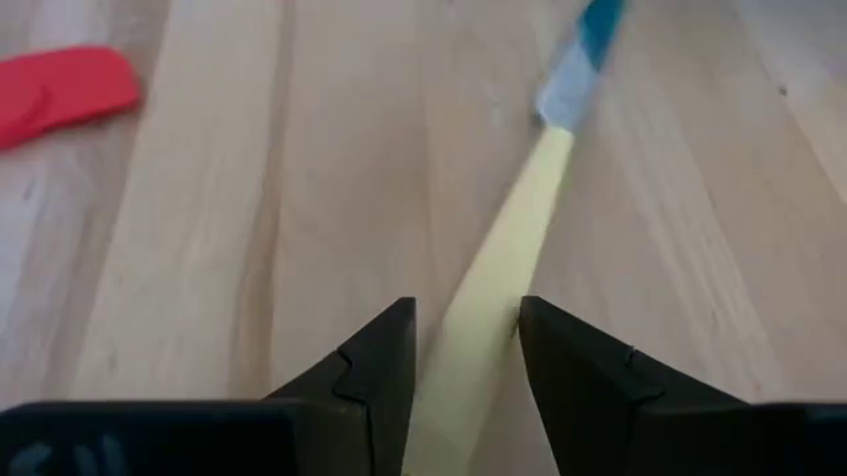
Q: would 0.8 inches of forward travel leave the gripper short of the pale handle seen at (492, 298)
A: Nope.
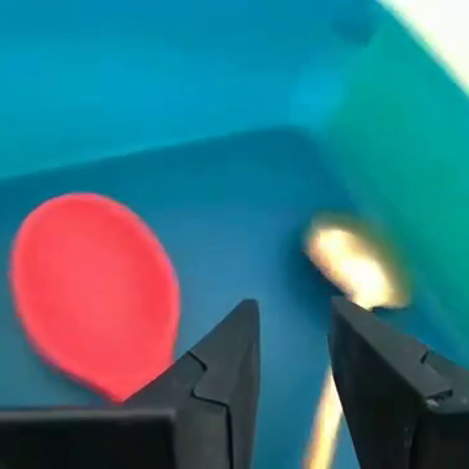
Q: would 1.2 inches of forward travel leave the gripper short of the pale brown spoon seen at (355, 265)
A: Yep.
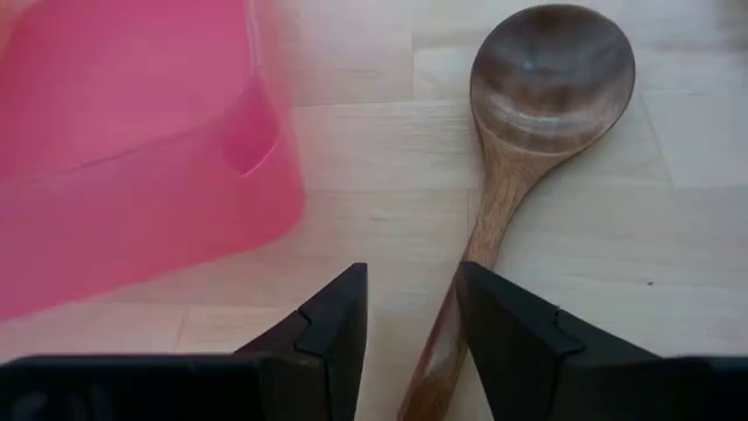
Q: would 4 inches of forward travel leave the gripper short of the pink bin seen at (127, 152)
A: Nope.
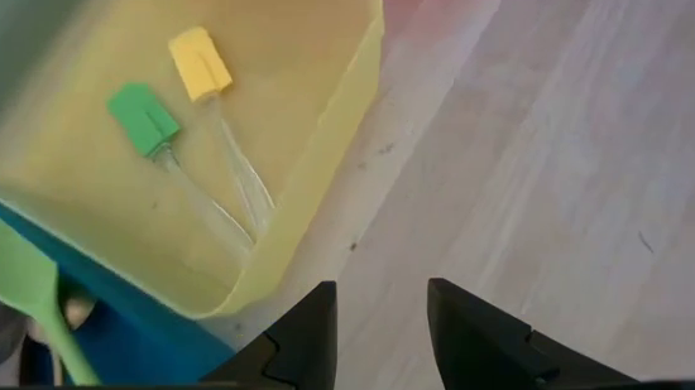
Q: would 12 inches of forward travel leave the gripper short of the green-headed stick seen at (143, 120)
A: Nope.
